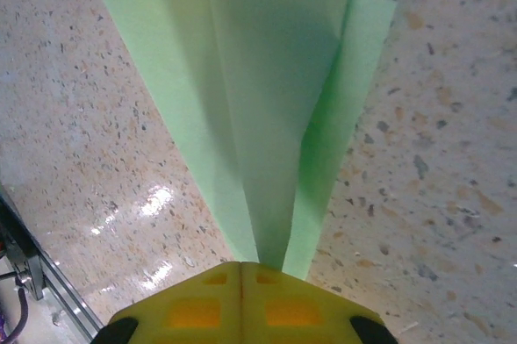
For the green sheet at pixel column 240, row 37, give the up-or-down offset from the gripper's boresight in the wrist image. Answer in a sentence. To line the gripper up with the green sheet at pixel column 240, row 37 in its own frame, it must move 0.062 metres up.
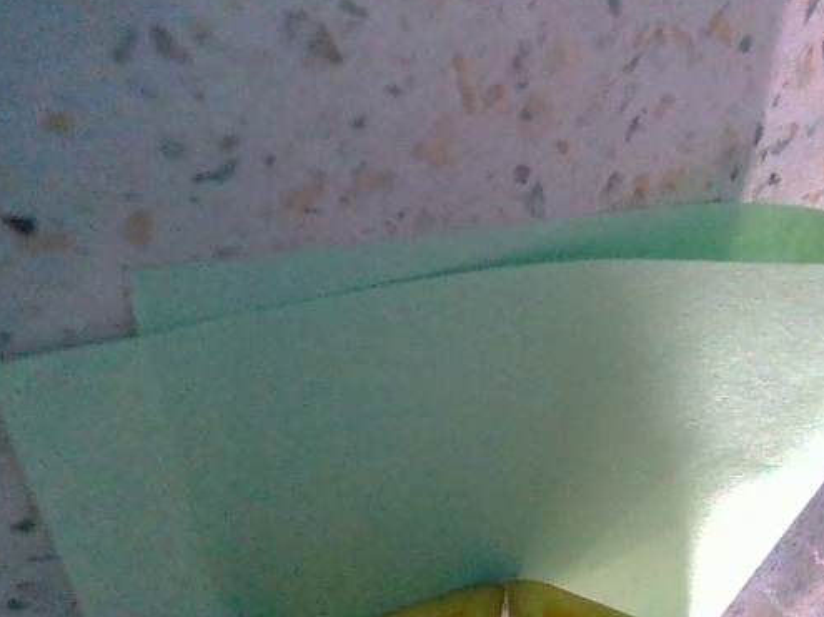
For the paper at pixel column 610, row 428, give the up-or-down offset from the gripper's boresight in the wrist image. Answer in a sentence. To line the gripper up with the paper at pixel column 610, row 428 in its own frame, it must move 0.031 metres up.
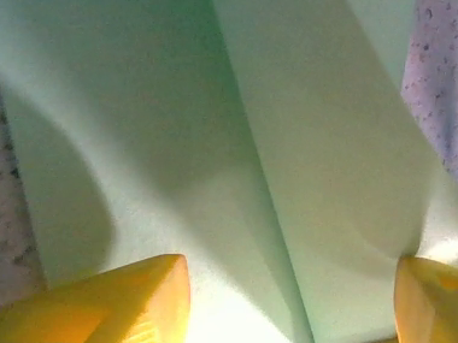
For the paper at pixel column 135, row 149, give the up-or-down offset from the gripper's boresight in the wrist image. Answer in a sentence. To line the gripper up with the paper at pixel column 135, row 149 in its own frame, it must move 0.027 metres up.
